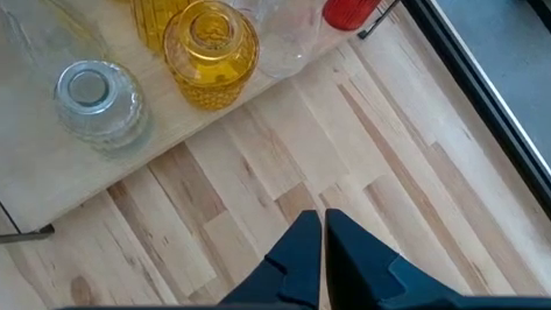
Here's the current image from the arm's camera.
Along the viewing direction, how far away is point (99, 120) (cm)? A rough figure will do. Answer in JSON. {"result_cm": 27}
How far off is point (126, 55) from point (87, 49) (cm)? A rough figure will do. Answer in JSON. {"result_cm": 4}
How far does point (435, 265) sit from point (99, 120) (cm)? A rough figure will do. Answer in JSON. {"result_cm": 37}
Camera-to-point (126, 55) range (cm)? A rough figure will do. Answer in JSON. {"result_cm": 35}
